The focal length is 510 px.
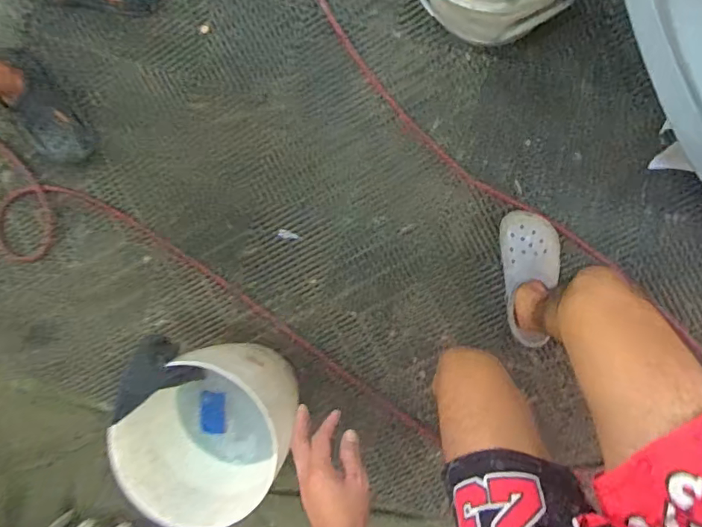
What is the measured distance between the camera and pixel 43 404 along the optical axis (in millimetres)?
1503

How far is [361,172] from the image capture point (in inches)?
45.35

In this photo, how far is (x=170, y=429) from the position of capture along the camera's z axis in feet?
3.633

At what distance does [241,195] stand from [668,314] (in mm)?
994

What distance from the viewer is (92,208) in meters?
1.293

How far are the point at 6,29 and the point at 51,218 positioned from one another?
48.1cm

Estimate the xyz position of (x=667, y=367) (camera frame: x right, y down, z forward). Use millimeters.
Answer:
(336, 110, 519)

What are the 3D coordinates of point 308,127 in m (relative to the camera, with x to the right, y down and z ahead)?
(-0.093, -0.305, 1.158)

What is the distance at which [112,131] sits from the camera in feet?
4.106

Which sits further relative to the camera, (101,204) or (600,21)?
(101,204)

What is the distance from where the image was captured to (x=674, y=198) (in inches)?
39.97

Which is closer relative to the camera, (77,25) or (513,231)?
(513,231)

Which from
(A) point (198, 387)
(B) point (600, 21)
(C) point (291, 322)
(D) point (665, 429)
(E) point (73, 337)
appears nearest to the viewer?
(D) point (665, 429)

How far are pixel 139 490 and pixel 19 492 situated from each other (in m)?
0.670

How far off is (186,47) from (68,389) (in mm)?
971

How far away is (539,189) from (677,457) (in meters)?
0.696

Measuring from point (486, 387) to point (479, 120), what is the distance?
0.622 m

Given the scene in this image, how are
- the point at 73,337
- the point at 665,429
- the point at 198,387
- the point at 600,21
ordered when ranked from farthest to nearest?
the point at 73,337, the point at 198,387, the point at 600,21, the point at 665,429

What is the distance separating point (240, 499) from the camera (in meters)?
1.184

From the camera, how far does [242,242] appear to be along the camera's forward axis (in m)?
1.239

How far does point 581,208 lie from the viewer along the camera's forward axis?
41.86 inches

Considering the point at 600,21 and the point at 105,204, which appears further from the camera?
the point at 105,204

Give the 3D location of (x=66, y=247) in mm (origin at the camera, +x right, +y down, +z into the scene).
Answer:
(-704, -40, 1334)
